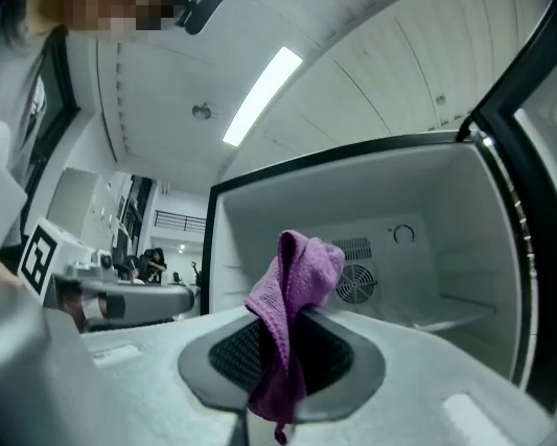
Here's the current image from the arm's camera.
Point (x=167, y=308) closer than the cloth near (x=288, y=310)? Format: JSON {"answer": false}
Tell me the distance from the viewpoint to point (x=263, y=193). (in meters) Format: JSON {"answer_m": 0.24}
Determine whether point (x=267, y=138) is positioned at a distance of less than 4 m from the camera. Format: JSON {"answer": true}
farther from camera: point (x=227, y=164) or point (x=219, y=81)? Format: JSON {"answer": "point (x=227, y=164)"}
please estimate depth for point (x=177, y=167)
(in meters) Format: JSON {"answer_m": 2.41}
